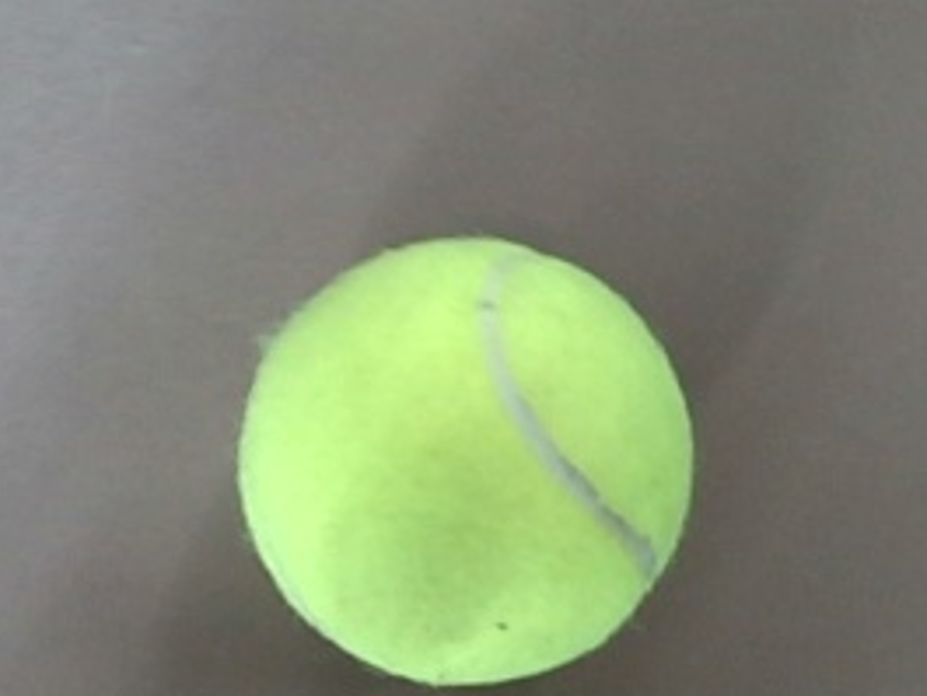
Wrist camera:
open gripper how much for the tennis ball?
0.061 m

